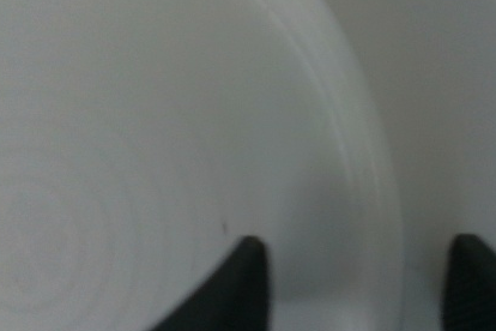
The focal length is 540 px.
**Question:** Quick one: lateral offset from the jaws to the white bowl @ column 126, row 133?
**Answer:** Estimate: 5.4 cm to the left.

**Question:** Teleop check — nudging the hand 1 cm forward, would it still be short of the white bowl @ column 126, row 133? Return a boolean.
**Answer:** True

